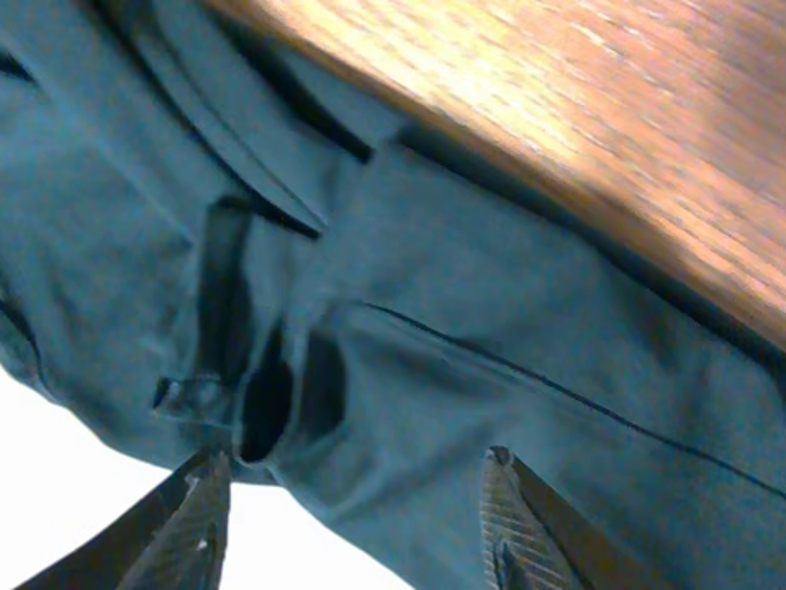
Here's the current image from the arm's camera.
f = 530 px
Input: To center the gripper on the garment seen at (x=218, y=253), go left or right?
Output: left
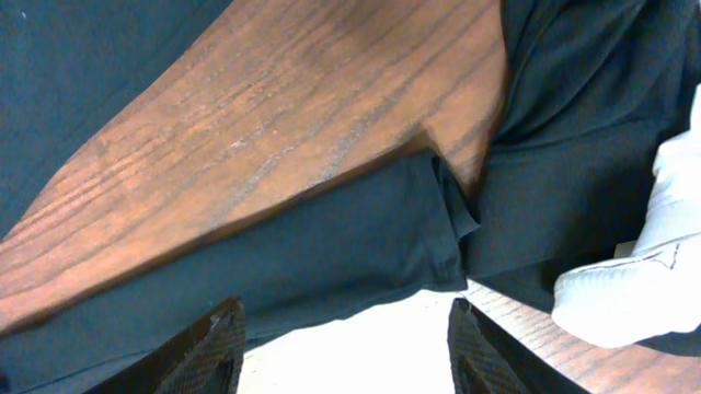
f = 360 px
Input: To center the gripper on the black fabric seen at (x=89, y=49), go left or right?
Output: left
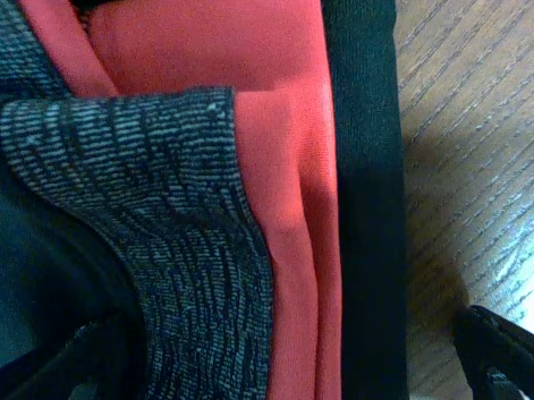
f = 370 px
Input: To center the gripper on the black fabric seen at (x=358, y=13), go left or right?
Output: right
